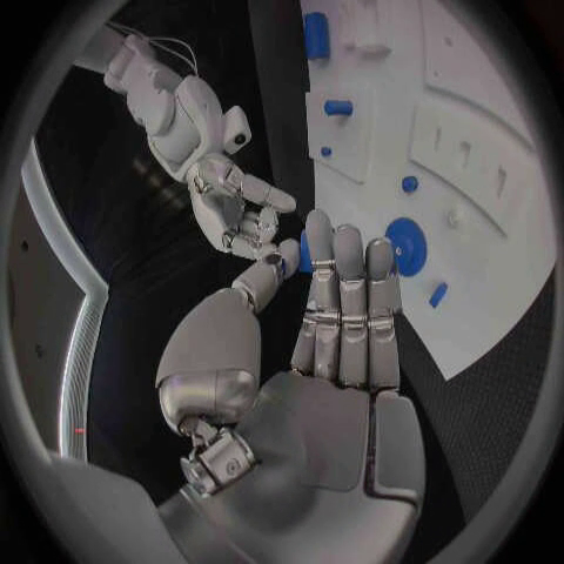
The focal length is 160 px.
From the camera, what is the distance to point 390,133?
127 millimetres

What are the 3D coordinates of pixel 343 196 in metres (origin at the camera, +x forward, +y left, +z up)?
(0.262, -0.105, 0.122)

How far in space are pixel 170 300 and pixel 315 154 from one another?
3.244ft

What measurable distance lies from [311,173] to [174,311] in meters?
0.883

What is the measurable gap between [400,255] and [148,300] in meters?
1.309

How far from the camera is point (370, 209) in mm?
210

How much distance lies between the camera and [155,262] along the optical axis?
3.654 ft

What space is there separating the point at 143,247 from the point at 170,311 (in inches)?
30.82

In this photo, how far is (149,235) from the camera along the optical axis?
106.9 centimetres

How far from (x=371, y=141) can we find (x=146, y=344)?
1123mm

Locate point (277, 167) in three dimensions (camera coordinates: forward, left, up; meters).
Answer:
(0.542, 0.025, 0.341)

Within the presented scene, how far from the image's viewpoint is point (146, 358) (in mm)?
635

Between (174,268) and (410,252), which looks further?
(174,268)

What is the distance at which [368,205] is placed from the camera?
0.211 m

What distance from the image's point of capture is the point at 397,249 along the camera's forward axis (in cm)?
16.5

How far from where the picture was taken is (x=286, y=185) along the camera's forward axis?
20.90 inches

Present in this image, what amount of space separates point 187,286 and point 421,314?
3.416 ft

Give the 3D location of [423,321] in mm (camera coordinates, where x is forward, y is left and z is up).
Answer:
(167, -188, -43)

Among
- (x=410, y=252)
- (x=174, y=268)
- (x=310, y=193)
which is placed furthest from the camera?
(x=174, y=268)

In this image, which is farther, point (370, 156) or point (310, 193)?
point (310, 193)

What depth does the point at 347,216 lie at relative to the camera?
273mm

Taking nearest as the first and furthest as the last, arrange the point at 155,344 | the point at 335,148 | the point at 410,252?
1. the point at 410,252
2. the point at 335,148
3. the point at 155,344

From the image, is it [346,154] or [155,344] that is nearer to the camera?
[346,154]
